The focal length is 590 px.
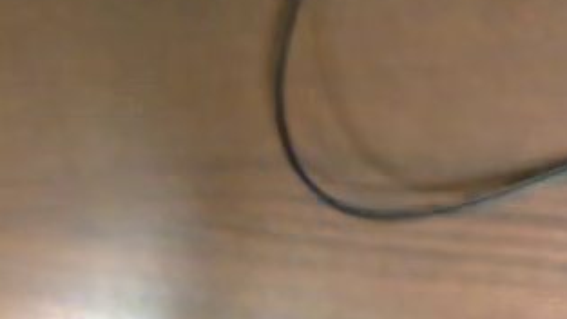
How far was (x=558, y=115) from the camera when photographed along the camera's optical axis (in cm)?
25.4

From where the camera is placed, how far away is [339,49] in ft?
0.959

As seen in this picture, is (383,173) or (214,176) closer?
(383,173)

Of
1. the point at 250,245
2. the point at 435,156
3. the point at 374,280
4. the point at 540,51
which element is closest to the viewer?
the point at 540,51

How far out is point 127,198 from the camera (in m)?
0.367

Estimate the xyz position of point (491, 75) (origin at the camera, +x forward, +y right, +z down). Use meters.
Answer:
(0.264, 0.092, -0.037)

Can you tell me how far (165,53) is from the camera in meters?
0.338

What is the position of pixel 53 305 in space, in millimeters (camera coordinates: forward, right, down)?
(414, -165, 104)

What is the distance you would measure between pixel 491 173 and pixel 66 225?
10.88 inches

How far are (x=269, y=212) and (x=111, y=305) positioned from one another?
14.2 centimetres

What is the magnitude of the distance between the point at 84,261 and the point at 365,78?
231 mm

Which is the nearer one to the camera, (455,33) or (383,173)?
(455,33)

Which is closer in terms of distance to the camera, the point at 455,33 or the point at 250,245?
the point at 455,33

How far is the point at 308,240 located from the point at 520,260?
10.4 centimetres

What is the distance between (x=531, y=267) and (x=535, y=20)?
0.355ft

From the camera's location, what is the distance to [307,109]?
305 mm

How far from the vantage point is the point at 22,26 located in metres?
0.387

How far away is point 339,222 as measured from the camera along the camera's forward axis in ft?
1.006

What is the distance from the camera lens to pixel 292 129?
12.21 inches

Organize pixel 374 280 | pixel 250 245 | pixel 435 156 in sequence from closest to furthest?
pixel 435 156 → pixel 374 280 → pixel 250 245

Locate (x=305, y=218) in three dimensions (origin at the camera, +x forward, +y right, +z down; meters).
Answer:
(0.315, 0.011, 0.031)

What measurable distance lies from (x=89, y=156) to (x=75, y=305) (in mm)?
109

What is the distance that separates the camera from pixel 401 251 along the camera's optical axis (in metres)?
0.294
